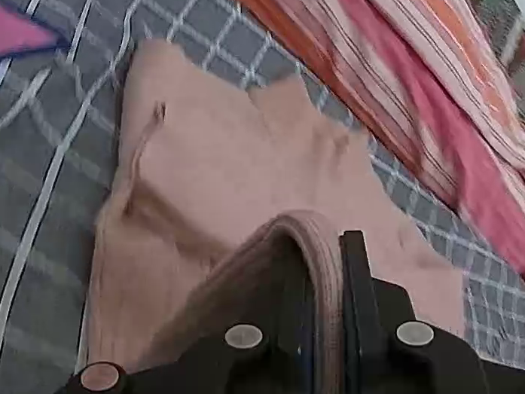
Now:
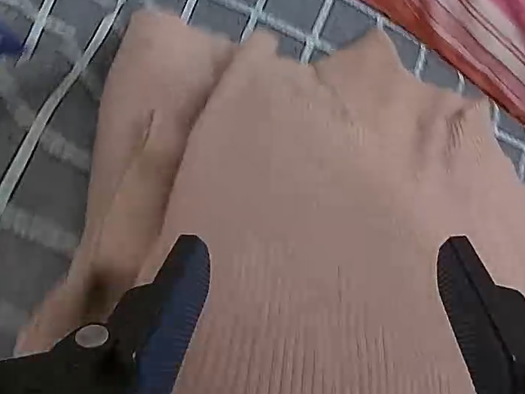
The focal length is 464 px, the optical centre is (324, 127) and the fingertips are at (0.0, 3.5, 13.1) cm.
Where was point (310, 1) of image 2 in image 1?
[251, 44]
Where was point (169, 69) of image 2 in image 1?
[166, 82]
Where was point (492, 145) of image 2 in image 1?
[367, 167]
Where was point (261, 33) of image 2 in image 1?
[216, 62]
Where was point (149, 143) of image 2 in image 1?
[156, 129]
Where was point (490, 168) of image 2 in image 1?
[365, 184]
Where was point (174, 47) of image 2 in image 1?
[169, 68]
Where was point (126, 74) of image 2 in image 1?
[143, 81]
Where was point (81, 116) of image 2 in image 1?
[109, 103]
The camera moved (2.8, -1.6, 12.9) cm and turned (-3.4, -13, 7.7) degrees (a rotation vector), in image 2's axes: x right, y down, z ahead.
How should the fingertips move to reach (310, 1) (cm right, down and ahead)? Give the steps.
In image 1: (251, 44)
Lens distortion: small
With the camera's turn undone = (251, 44) rotated by (3.4, 13, -7.7) degrees = (344, 20)
Disparity in x = 344 − 310 = 34 px
Pixels from centre = 344 − 324 = 20 px
Depth = (focal length × move right − pixels from centre × move ahead) ÷ disparity = (464 × 2.8 − 20 × 12.9) ÷ 34 = (1299.2 − 258) ÷ 34 = 1041.2 ÷ 34 = 30.6 cm
Right of the camera ≈ -0.9 cm
Down from the camera ≈ -8.5 cm
Offset = (right, down, depth) − fingertips = (-0.9, -8.5, 30.6) − (0.0, 3.5, 13.1) = (-0.9, -12.0, 17.5) cm
Between the fingers? no
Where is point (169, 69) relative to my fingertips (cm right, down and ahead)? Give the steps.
In image 1: (166, 82)
Lens distortion: small
With the camera's turn undone = (166, 82) rotated by (3.4, 13, -7.7) degrees = (270, 71)
Disparity in x = 270 − 169 = 101 px
Pixels from centre = 270 − 324 = -54 px
Depth = (focal length × move right − pixels from centre × move ahead) ÷ disparity = (464 × 2.8 − (-54) × 12.9) ÷ 101 = (1299.2 − (-696.6)) ÷ 101 = 1995.8 ÷ 101 = 19.8 cm
Right of the camera ≈ -6.9 cm
Down from the camera ≈ -2.6 cm
Offset = (right, down, depth) − fingertips = (-6.9, -2.6, 19.8) − (0.0, 3.5, 13.1) = (-6.9, -6.1, 6.7) cm
Between the fingers? no
